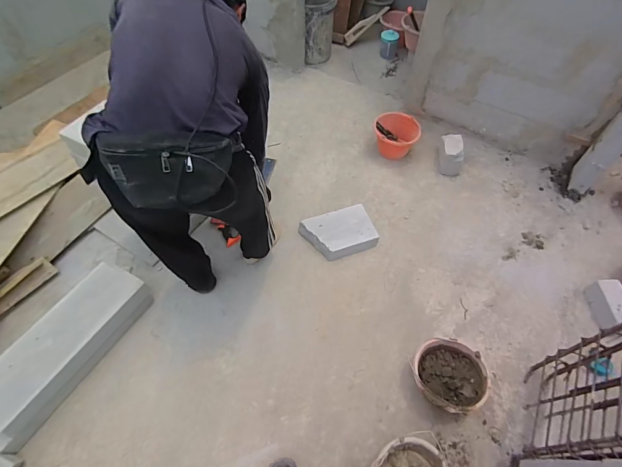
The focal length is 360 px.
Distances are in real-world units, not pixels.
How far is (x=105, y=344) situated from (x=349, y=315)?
0.959 m

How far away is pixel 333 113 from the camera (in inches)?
85.80

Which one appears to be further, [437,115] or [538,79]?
[437,115]

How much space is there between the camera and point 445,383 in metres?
1.206

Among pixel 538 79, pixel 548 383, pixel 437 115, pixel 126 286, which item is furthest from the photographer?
pixel 437 115

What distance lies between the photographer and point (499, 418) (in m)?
1.233

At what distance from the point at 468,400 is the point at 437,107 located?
1.604m

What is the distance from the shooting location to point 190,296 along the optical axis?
1526 mm

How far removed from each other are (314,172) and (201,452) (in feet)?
4.367

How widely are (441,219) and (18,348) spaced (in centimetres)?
178.0

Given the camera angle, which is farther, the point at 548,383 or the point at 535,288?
the point at 535,288

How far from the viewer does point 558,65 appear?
1605 mm

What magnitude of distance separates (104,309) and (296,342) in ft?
2.413

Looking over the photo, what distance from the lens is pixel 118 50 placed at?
76.3cm

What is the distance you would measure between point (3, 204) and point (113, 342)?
75.5 cm

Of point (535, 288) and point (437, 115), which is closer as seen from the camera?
point (535, 288)

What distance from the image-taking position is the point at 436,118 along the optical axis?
2.121 m

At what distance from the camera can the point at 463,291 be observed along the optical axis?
1.516m

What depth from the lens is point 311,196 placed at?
72.46 inches

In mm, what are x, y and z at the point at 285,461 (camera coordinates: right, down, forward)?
(-82, 763, 1211)

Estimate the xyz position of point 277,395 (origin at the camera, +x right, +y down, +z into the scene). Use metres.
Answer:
(-0.118, 0.595, 1.337)

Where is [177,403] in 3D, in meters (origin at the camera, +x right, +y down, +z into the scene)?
(-0.480, 0.620, 1.355)

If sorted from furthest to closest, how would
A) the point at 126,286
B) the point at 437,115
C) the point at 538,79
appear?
the point at 437,115
the point at 538,79
the point at 126,286
